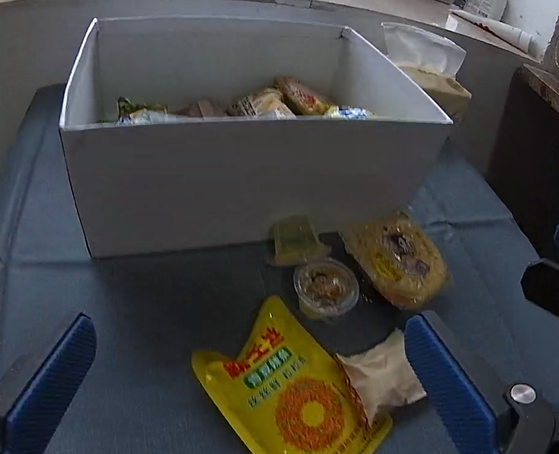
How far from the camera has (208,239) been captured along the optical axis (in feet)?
0.939

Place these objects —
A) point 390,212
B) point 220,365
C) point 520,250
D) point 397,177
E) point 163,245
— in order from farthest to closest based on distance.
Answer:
point 520,250, point 390,212, point 397,177, point 163,245, point 220,365

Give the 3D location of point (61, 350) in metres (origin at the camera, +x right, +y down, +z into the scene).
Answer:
(-0.056, 0.033, 0.082)

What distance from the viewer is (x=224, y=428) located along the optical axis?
20.5 cm

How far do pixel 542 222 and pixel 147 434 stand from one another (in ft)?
4.740

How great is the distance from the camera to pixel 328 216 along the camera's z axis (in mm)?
311

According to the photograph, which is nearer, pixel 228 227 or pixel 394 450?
pixel 394 450

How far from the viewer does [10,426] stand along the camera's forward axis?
0.182ft

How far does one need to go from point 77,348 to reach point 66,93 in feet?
0.586

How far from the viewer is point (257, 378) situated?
0.209m

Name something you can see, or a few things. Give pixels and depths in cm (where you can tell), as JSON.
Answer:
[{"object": "round yellow bread pack", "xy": [398, 259], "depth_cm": 27.6}, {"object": "white box", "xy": [236, 192], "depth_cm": 25.6}, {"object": "tissue pack", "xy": [428, 78], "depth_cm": 44.2}, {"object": "small beige packet", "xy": [383, 378], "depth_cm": 22.6}, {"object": "clear jelly cup", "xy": [326, 287]}, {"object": "yellow pouch", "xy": [297, 412], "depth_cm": 20.4}]

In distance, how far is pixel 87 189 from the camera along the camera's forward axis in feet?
0.702

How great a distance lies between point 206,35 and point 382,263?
285mm

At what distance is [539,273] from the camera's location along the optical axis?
130mm

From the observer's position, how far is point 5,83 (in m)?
0.388

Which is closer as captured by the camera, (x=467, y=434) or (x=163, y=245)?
(x=467, y=434)

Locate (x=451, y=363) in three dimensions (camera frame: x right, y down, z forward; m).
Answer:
(0.044, 0.035, 0.085)

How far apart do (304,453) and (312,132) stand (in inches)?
7.80
